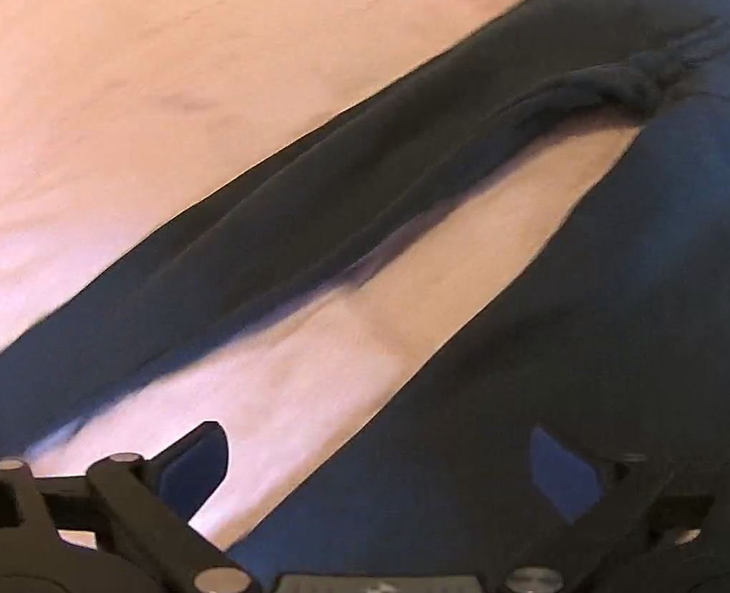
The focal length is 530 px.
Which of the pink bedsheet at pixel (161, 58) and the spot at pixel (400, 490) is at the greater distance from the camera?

the pink bedsheet at pixel (161, 58)

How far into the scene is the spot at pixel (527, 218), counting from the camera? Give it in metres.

0.348m

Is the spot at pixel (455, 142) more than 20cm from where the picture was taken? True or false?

true

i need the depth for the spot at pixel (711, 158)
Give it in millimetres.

315mm

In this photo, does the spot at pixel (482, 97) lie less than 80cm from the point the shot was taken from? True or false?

true

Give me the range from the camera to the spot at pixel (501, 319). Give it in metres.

0.312m

